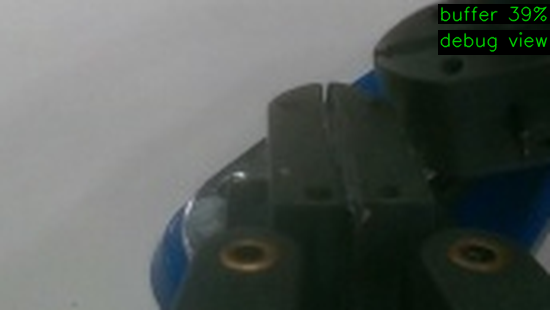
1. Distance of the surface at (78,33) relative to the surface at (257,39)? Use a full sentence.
The 3D distance between the surface at (257,39) and the surface at (78,33) comes to 4.7 cm.
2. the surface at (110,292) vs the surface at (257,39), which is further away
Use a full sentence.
Comparing the surface at (110,292) with the surface at (257,39), the object at greater depth is the surface at (257,39).
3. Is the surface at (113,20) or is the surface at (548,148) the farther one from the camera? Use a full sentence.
Between the surface at (548,148) and the surface at (113,20), the one that lies farther from the camera is the surface at (113,20).
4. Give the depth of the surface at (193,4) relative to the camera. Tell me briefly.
The depth of the surface at (193,4) is 19.2 cm.
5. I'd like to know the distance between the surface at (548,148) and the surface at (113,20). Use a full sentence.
distance from the surface at (548,148) to the surface at (113,20) is roughly 12.2 cm
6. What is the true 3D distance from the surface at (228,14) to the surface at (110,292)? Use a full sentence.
The surface at (228,14) and the surface at (110,292) are 9.0 cm apart.
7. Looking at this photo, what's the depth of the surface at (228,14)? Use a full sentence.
Relative to the camera, the surface at (228,14) sits at a depth of 19.2 cm.
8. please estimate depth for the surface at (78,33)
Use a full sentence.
Measured from the camera, the surface at (78,33) is 17.7 cm away.
